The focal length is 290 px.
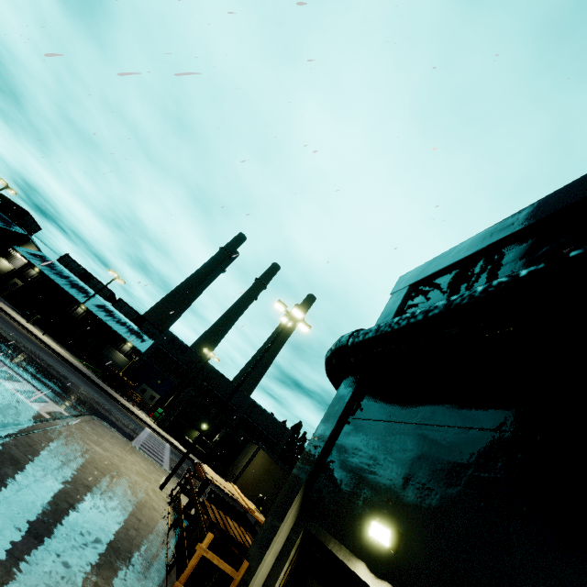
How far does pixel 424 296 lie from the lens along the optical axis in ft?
29.5

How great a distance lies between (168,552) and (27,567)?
4.30 meters

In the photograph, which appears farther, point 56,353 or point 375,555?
point 56,353

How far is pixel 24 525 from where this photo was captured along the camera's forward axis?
4.74m

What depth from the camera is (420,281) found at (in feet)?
31.9

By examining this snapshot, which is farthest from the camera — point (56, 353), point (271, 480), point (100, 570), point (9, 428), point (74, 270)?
point (74, 270)

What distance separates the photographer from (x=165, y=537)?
8211 millimetres

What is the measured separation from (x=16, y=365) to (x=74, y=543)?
1356 cm

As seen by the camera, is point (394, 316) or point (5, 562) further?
point (394, 316)

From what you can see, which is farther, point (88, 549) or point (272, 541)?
point (272, 541)

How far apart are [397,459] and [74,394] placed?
20.3 m

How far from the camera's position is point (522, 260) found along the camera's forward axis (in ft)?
21.1

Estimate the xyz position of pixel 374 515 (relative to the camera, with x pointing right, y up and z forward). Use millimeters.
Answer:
(1346, -3688, 4867)

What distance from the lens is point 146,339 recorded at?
4856cm

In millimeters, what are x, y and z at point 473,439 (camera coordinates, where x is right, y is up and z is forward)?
(2694, -2187, 4387)

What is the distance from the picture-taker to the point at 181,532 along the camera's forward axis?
300 inches

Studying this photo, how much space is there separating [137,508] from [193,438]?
94.1 ft

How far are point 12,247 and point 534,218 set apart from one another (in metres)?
57.4

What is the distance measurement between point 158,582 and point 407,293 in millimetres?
9723

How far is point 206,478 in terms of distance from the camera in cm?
998

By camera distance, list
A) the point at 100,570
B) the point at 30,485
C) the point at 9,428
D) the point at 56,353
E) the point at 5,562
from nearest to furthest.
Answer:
the point at 5,562 < the point at 100,570 < the point at 30,485 < the point at 9,428 < the point at 56,353

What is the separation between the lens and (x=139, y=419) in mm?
29047

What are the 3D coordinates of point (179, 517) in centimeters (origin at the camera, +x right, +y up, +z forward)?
(-336, -661, 865)
